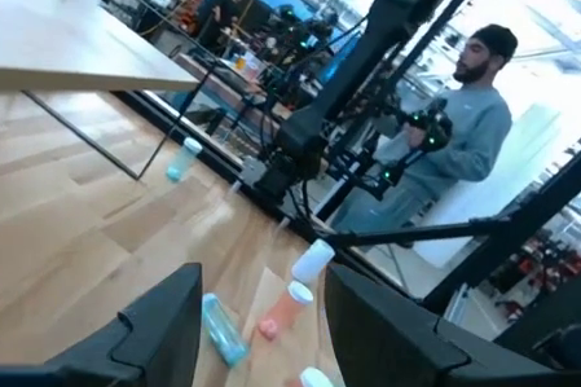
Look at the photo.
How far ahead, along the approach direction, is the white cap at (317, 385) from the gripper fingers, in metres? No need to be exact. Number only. 0.15
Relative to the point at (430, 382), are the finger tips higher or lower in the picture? higher
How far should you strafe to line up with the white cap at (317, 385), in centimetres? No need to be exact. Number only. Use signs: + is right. 5
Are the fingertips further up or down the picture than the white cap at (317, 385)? up
